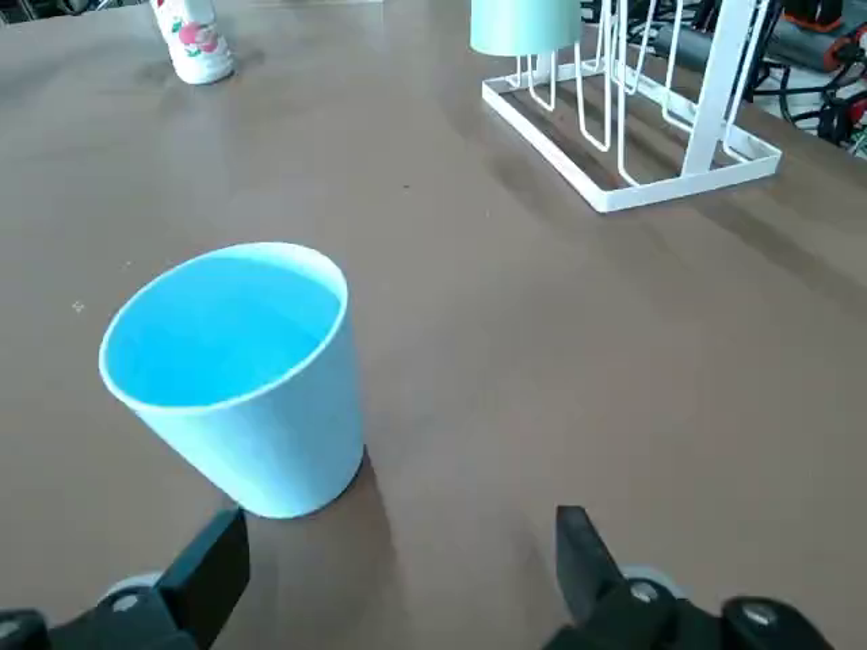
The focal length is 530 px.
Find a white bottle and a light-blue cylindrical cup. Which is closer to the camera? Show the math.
White bottle: at (199, 53), depth ≈ 56.4 cm
Light-blue cylindrical cup: at (230, 352), depth ≈ 20.5 cm
Compare the depths: 20.5 < 56.4
Answer: light-blue cylindrical cup
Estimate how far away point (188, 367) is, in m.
0.193
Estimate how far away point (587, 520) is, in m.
0.126
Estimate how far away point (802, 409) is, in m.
0.213
